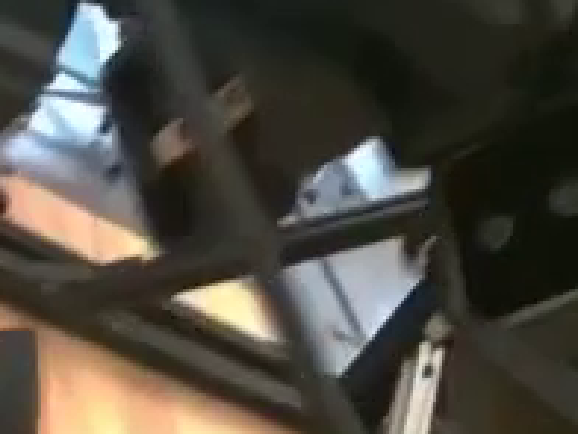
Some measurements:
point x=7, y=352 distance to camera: 3.7 inches
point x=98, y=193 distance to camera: 114.7 inches
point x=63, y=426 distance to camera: 20.6 inches
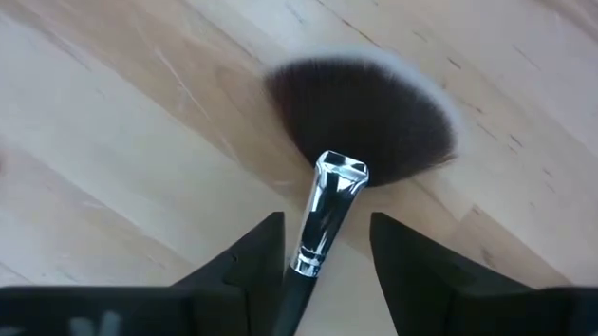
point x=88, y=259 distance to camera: 4.7 inches
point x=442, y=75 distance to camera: 4.4 inches
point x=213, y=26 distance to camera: 4.2 inches
